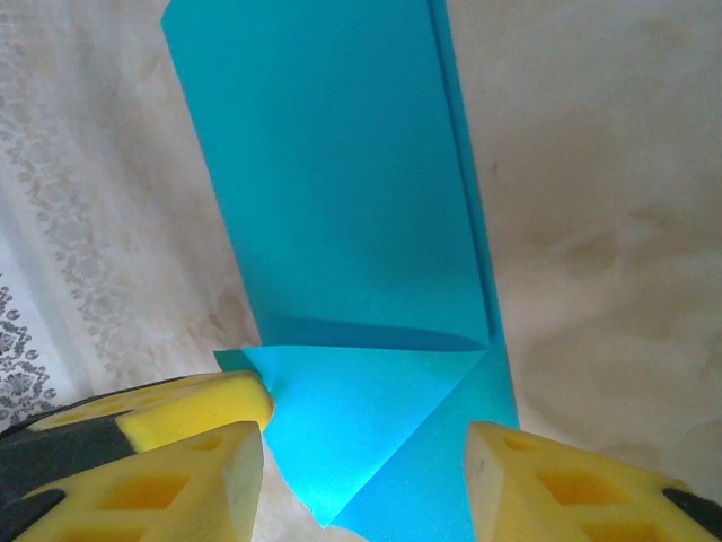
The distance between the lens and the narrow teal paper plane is 4 inches.
